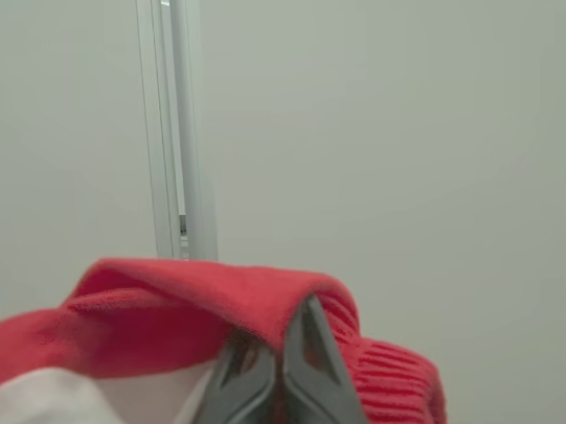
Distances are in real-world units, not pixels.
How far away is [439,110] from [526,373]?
457 millimetres

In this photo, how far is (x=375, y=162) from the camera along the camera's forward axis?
73.8cm

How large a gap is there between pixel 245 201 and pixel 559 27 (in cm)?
64.9

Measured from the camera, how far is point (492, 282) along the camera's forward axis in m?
0.815

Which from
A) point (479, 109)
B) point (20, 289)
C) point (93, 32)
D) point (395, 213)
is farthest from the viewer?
point (479, 109)

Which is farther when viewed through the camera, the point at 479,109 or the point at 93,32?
the point at 479,109

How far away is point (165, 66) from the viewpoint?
626mm

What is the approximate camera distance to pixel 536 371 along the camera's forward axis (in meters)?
0.844

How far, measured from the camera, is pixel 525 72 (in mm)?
865

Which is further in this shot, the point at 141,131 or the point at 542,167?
the point at 542,167

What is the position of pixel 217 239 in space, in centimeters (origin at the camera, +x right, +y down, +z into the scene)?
(-8.2, 3.6, 63.7)

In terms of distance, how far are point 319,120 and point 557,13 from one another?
1.671ft

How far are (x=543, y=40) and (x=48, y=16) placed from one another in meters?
0.762

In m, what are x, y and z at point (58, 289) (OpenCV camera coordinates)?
(-0.252, 0.088, 0.562)

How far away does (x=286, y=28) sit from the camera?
0.692 meters

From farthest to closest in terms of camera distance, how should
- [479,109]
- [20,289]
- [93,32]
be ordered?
[479,109] > [93,32] > [20,289]

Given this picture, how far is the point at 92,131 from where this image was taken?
0.591 metres

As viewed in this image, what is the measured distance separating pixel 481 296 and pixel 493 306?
1.21 inches

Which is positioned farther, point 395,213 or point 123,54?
point 395,213

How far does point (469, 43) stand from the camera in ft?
2.688

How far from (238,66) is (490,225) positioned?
0.464 meters

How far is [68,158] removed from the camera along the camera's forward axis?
0.578 m

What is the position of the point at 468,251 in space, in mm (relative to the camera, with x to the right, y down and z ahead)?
(289, 63, 800)
